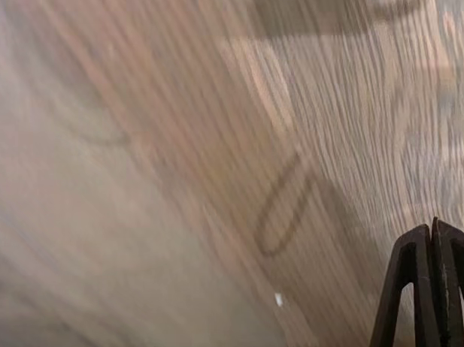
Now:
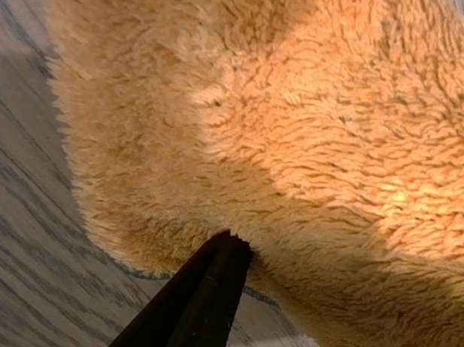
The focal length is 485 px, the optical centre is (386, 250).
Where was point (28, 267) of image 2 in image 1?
out of view
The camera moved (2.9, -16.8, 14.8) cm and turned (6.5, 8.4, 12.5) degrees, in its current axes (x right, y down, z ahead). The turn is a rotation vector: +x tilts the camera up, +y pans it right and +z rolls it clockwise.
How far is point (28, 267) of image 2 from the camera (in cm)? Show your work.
Match in image 1: out of view, so can't triangulate
Depth by eye ≈ 11.0 cm
